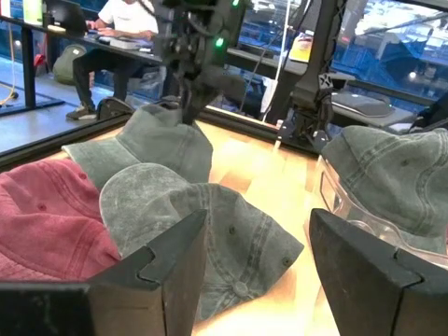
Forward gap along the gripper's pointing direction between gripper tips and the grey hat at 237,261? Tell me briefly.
6.7 inches or so.

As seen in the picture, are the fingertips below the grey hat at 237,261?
No.

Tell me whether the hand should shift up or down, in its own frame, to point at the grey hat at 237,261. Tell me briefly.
Go down.

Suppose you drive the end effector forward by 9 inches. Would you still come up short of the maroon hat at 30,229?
No

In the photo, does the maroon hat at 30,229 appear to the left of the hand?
Yes

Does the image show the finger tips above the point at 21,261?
Yes.

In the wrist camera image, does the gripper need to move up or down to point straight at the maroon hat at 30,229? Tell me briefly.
The answer is down.

